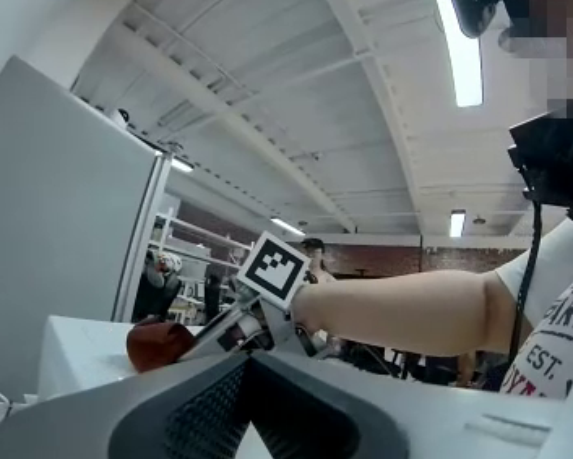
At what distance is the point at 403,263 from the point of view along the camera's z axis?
4.456m

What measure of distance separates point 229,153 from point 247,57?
1663 mm

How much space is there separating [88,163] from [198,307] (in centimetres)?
321.8

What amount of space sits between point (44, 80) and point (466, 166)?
377.0 cm

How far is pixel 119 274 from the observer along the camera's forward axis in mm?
594

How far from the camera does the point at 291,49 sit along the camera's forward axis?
1.741m

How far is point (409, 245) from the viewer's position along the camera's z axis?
4547mm

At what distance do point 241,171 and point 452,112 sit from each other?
297.4 cm

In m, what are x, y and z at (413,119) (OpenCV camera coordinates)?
(1.295, -1.099, 2.289)

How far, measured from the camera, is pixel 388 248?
4.682 m

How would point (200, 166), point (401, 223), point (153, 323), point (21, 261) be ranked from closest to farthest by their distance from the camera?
point (153, 323), point (21, 261), point (200, 166), point (401, 223)

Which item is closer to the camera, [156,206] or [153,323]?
[153,323]

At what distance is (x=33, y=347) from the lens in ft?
1.141

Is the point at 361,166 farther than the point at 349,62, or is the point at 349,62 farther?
the point at 361,166

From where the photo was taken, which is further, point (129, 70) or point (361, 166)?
point (361, 166)

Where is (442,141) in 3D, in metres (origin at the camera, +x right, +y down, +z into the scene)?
(1.750, -0.964, 2.501)

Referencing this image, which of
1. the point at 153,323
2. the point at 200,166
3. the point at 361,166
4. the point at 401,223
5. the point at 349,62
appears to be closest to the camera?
the point at 153,323

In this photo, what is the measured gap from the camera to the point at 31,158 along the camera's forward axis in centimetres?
35.4

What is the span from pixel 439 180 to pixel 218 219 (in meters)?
3.743

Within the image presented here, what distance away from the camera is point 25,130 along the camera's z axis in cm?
33.0

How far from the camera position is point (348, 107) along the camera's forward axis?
2321 mm

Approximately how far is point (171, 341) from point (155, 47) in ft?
8.100

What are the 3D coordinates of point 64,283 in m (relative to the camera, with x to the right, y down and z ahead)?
(-0.534, 0.131, 0.439)
